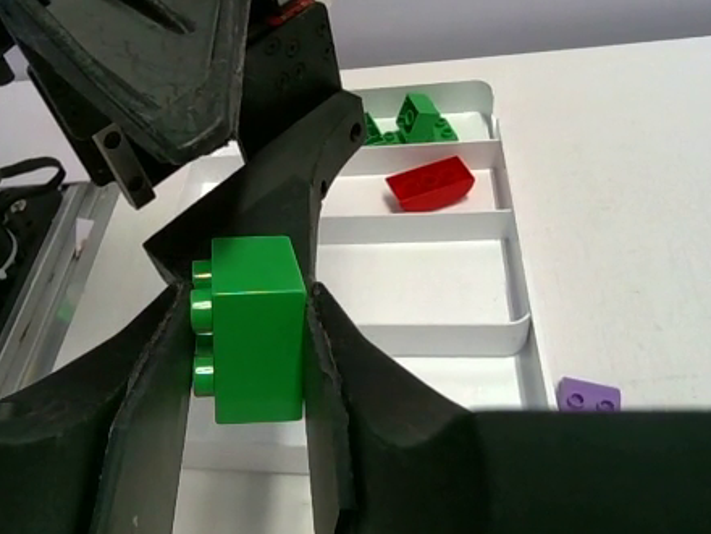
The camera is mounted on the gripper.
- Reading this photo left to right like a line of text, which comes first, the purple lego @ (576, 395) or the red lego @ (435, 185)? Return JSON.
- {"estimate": "the red lego"}
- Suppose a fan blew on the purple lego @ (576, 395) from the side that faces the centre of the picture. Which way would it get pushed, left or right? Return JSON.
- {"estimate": "right"}
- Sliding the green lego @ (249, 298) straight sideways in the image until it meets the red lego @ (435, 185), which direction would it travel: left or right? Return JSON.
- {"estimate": "right"}
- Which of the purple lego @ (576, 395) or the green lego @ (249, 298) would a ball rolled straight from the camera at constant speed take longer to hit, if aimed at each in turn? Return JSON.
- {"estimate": "the purple lego"}
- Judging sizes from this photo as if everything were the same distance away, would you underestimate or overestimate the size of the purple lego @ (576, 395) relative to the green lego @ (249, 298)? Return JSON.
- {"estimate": "underestimate"}
